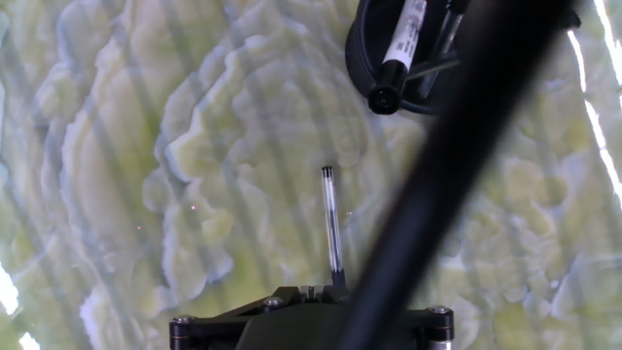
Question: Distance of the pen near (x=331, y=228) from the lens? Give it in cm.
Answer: Approx. 34.8 cm

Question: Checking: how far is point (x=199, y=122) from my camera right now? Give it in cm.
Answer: Approx. 33.1 cm

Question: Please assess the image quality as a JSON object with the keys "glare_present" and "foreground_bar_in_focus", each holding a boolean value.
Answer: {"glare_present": true, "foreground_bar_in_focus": false}

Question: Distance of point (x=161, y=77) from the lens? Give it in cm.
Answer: Approx. 32.5 cm

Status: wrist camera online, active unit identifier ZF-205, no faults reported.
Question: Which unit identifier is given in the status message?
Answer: The unit identifier given is ZF-205.

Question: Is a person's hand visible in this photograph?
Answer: No, none is visible.

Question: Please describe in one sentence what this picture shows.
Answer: A dark gripper is positioned at the end of a clear pen with dark ends on a glossy, marbled green and cream surface, with a black round container holding pen-like items near the top and a blurred black bar crossing the right side.

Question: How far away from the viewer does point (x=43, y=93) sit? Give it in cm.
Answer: Approx. 32.4 cm

